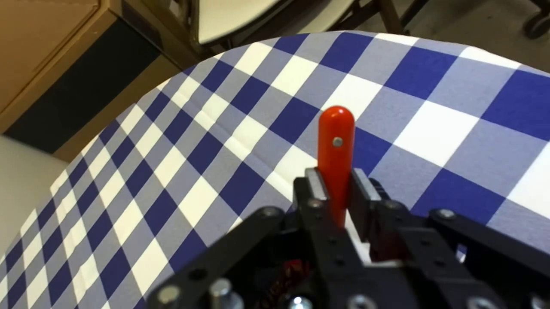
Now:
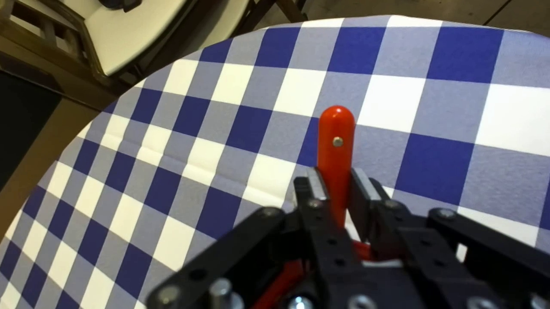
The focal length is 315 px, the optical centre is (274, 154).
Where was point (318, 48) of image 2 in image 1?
[382, 62]
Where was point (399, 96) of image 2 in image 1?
[445, 129]
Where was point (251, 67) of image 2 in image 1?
[315, 64]
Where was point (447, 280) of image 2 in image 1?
on the gripper
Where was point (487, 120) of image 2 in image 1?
[530, 179]
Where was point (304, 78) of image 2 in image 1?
[359, 86]
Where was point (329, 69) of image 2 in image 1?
[386, 84]
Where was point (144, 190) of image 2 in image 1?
[190, 148]
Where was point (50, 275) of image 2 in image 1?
[99, 195]
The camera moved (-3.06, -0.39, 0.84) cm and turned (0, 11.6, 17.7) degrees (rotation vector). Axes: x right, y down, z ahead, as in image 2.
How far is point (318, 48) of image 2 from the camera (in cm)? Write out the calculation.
Match in image 1: (382, 62)
Lens distortion: small
Without the rotation = (382, 62) rotated by (0, -11.6, -17.7) degrees = (284, 48)
Disparity in x = 284 - 318 = -34 px
Pixels from centre = 284 - 274 = 10 px
Depth = (focal length * move right - pixels from centre * move ahead) / disparity = (315 * (-3.06) - 10 * 0.84) / (-34) = (-963.9 - 8.4) / (-34) = -972.3 / (-34) = 28.6 cm
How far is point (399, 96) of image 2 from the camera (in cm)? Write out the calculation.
Match in image 1: (445, 129)
Lens distortion: small
Without the rotation = (445, 129) rotated by (0, -11.6, -17.7) degrees = (357, 93)
Disparity in x = 357 - 399 = -42 px
Pixels from centre = 357 - 274 = 83 px
Depth = (focal length * move right - pixels from centre * move ahead) / disparity = (315 * (-3.06) - 83 * 0.84) / (-42) = (-963.9 - 69.72) / (-42) = -1033.62 / (-42) = 24.6 cm
